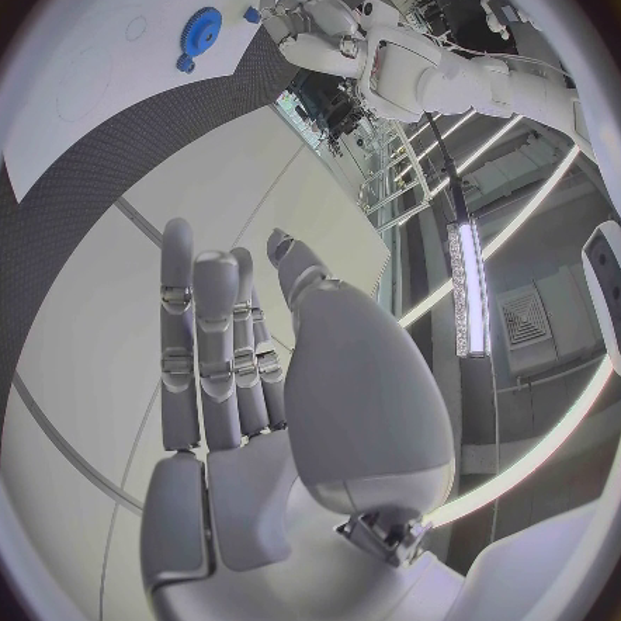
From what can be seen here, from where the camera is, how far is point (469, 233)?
49.3cm

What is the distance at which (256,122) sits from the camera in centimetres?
94.6

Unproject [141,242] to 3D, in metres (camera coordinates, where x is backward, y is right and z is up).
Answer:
(-0.707, -0.859, 0.286)

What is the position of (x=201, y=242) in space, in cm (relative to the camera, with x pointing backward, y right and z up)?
(-89.6, -58.5, 29.8)

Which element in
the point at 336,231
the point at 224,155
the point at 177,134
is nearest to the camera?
the point at 177,134

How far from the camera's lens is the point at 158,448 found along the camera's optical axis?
2.378ft

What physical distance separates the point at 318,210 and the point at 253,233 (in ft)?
1.444

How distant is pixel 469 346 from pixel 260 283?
0.997m

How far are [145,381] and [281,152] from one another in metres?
1.321

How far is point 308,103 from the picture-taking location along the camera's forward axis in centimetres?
131.6

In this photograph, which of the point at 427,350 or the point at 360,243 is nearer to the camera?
the point at 360,243

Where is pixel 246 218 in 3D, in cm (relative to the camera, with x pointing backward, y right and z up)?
(-99.2, -36.0, 42.1)

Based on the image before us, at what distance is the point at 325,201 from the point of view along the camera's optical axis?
46.68 inches

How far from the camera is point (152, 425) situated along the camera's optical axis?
0.720m

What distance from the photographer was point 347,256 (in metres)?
1.293

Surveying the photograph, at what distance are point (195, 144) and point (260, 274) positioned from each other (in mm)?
746

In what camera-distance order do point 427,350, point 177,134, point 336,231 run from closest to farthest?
point 177,134 → point 336,231 → point 427,350

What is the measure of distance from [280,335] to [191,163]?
0.974m

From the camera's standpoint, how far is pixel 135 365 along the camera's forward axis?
0.692 meters

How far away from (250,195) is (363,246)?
827 mm

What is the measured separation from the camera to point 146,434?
692 millimetres

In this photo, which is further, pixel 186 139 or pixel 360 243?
pixel 360 243

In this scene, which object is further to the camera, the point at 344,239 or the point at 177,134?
the point at 344,239
